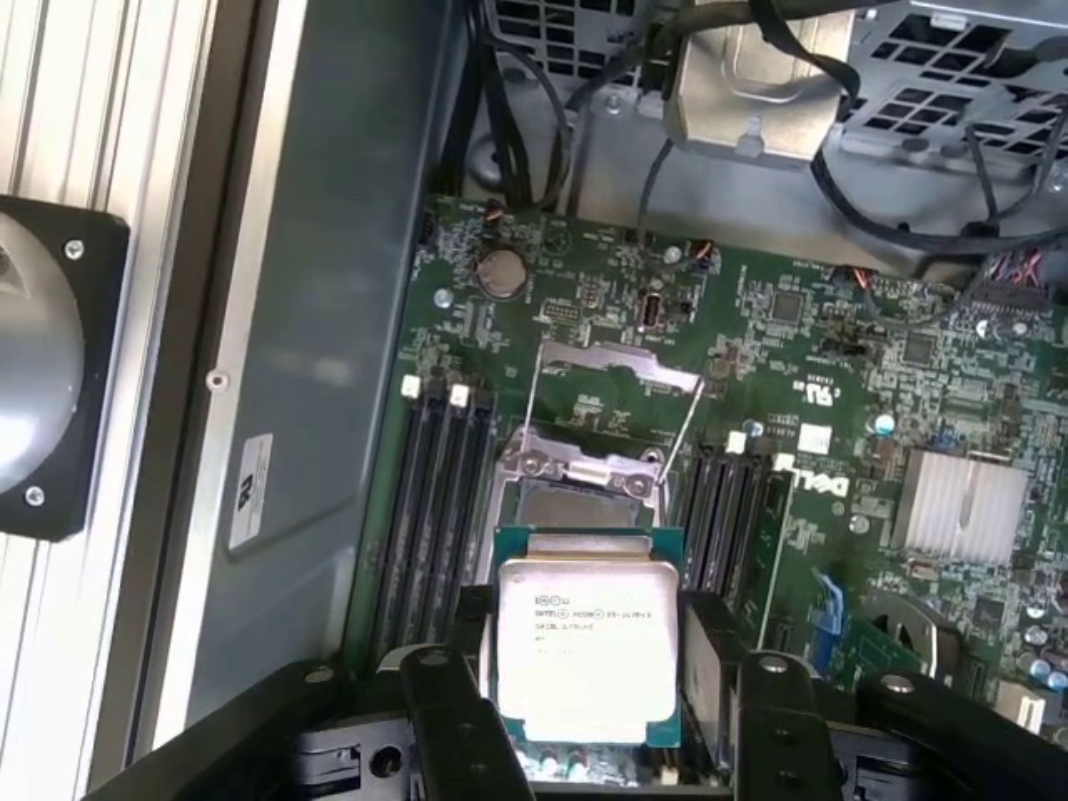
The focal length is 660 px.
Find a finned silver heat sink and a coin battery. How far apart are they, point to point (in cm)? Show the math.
Finned silver heat sink: pixel (960, 501), depth ≈ 27.1 cm
Coin battery: pixel (504, 272), depth ≈ 28.0 cm
Gap in the image plane ≈ 21.2 cm
Depth gap = 28.0 - 27.1 = 0.9 cm
Distance = √(gap in the image plane² + depth gap²) = √(21.2² + 0.9²) = 21.2 cm
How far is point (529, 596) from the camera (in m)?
0.15
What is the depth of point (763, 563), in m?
0.26
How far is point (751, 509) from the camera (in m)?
0.28
